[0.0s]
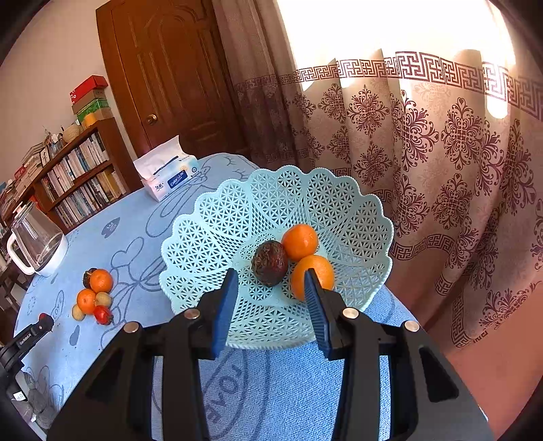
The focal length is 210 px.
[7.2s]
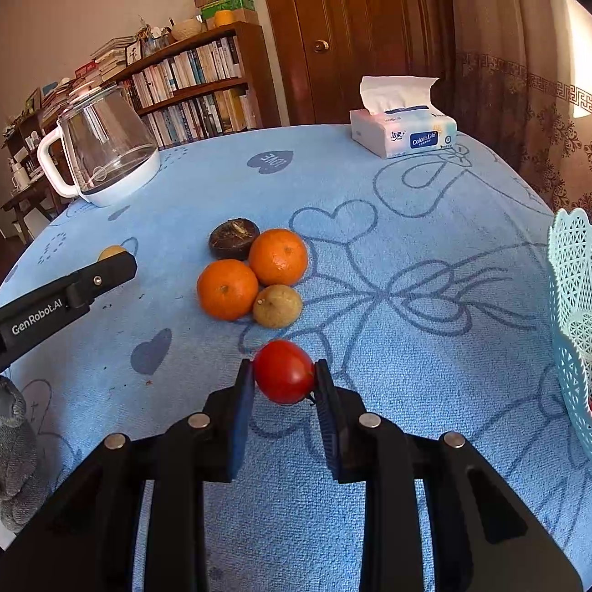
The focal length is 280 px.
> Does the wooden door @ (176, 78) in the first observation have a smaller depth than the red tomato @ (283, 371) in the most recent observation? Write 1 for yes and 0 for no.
0
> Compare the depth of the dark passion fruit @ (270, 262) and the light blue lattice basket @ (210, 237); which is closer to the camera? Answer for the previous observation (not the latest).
the dark passion fruit
